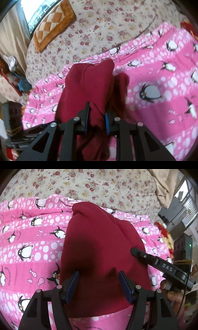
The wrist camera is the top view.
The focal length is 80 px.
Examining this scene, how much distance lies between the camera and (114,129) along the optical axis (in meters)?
0.07

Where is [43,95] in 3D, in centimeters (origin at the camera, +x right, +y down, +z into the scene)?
(-42.4, 8.8, 50.8)

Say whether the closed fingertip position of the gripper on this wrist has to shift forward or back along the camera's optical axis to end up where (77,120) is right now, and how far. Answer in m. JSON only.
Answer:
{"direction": "back", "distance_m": 0.054}

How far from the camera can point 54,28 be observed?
12.10 inches

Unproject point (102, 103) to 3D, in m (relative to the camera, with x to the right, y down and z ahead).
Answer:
(0.009, 0.025, 0.103)

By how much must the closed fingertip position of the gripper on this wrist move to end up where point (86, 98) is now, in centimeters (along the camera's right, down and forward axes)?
(-1.7, -1.2, 0.7)

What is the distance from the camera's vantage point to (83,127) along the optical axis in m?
0.07

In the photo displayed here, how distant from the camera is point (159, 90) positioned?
0.12 m

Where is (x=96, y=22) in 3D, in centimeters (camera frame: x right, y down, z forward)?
(0.3, -31.5, 28.8)

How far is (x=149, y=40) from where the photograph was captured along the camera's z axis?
20.6cm

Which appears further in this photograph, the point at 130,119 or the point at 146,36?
the point at 146,36

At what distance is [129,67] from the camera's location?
9.32 inches

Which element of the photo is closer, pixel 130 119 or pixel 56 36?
pixel 130 119

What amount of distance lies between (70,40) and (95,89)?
14.66 inches

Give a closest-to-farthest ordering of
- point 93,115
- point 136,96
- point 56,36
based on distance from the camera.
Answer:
point 93,115
point 136,96
point 56,36

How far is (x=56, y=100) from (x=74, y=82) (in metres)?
0.26

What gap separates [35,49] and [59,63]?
0.30m

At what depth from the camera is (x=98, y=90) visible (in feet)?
0.40

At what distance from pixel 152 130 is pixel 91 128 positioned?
0.350ft

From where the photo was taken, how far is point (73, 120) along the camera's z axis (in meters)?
0.08

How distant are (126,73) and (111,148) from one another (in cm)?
20.5

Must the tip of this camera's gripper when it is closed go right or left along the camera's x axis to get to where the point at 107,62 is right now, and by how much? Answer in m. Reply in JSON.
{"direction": "right", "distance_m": 0.023}

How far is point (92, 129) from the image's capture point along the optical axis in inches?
3.45

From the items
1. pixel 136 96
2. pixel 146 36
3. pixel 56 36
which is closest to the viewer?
pixel 136 96

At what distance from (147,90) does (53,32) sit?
1.745 feet

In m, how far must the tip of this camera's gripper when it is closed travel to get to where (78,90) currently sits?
0.06

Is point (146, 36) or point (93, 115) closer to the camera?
point (93, 115)
